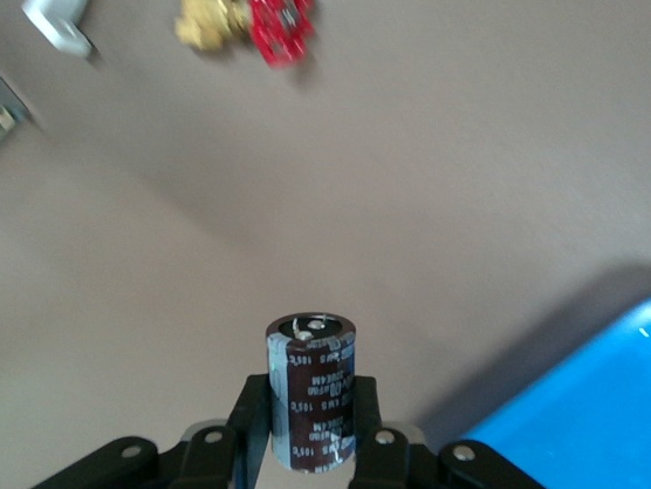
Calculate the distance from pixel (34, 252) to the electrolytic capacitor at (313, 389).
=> 28cm.
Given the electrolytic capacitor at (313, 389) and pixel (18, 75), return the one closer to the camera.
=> The electrolytic capacitor at (313, 389).
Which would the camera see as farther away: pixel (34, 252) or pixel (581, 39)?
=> Pixel (34, 252).
